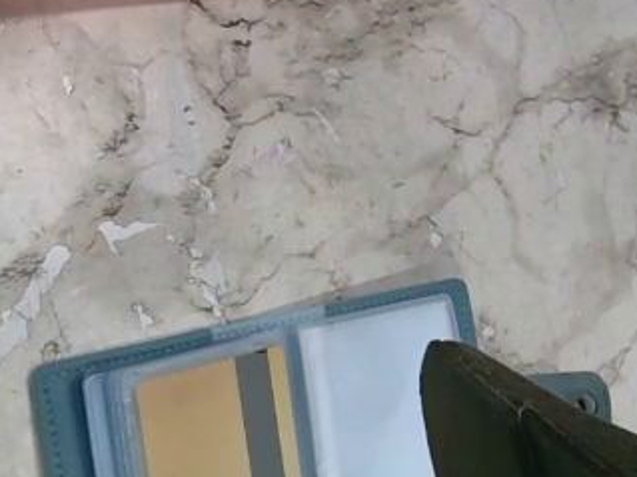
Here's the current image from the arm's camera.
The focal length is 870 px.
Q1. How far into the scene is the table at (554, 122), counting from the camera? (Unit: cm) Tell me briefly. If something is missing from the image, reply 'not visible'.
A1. Approximately 38.2 centimeters.

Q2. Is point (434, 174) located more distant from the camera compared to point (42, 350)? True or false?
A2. True

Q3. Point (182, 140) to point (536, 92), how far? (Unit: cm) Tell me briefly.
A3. Around 17.6 centimeters, point to point.

